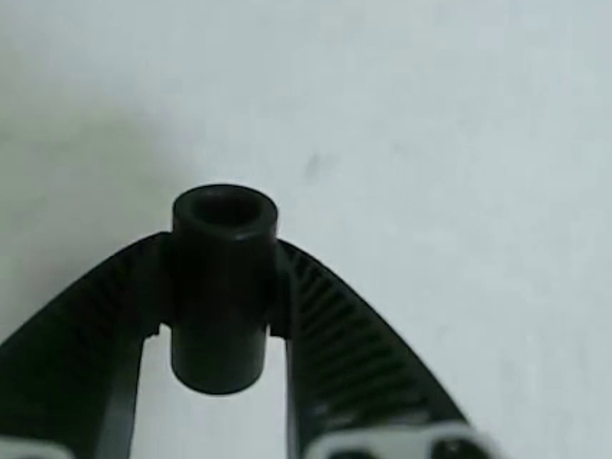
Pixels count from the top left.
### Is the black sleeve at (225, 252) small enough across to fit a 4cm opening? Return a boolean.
True

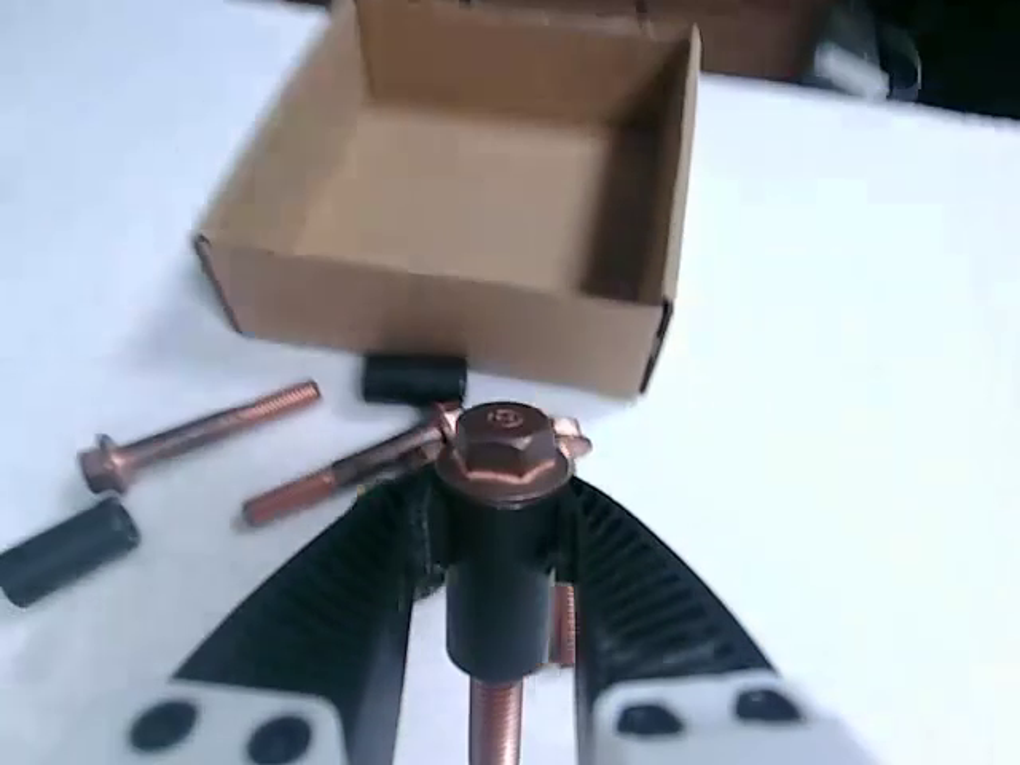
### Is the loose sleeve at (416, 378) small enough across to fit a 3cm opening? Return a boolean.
True

